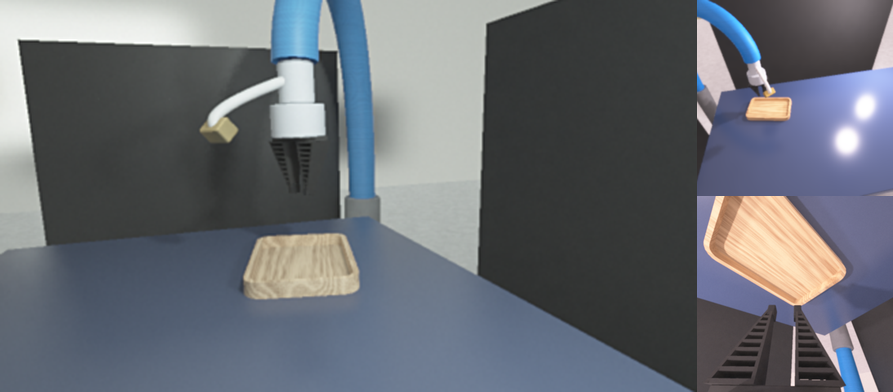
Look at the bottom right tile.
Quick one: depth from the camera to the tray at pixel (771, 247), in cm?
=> 18
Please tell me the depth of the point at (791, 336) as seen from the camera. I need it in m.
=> 0.69
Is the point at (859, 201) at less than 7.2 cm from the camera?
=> no
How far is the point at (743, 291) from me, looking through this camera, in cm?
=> 26
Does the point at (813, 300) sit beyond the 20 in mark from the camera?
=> no
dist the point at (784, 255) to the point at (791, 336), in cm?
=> 60
